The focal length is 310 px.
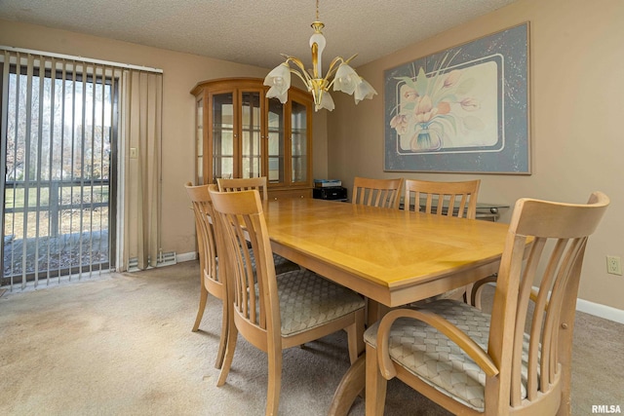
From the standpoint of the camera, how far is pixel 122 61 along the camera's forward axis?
3.03 meters

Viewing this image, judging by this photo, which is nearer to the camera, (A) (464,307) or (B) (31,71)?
(A) (464,307)

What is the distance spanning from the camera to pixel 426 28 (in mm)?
2791

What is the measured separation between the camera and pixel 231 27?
2.79 m

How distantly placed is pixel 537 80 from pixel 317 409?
8.56 feet

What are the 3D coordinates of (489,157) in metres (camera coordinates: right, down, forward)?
(1.47, -0.42, 2.58)

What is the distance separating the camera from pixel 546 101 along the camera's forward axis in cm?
226

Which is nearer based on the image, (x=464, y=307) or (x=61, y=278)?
(x=464, y=307)

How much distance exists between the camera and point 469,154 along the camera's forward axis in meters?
2.72

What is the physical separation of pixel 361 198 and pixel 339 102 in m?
2.12

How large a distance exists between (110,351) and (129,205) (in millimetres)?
1754

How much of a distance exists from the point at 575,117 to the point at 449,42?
48.8 inches

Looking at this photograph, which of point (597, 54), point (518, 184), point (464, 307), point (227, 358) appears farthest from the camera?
point (518, 184)

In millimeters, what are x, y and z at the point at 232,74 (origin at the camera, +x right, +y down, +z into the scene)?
(-934, -1571, 3684)

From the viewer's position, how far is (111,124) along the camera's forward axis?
298 centimetres

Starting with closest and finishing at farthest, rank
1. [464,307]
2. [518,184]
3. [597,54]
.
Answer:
1. [464,307]
2. [597,54]
3. [518,184]

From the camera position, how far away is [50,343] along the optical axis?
5.86 ft

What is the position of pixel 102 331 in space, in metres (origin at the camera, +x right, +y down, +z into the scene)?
(-1.28, 0.76, 1.92)

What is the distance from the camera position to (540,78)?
2281 millimetres

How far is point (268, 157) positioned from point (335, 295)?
7.79 feet

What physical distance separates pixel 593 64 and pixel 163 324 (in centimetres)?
325

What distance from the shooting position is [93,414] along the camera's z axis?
125 cm

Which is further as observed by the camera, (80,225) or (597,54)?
(80,225)
